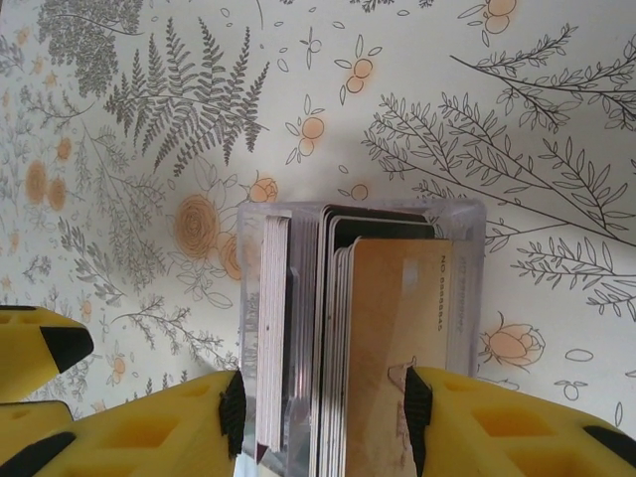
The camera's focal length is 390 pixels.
Operator: Relative move from jaws to the cards seen at (397, 318) in cm? A rough figure will do.
Robot: It needs 2cm to the right, 1cm up and 1cm forward.
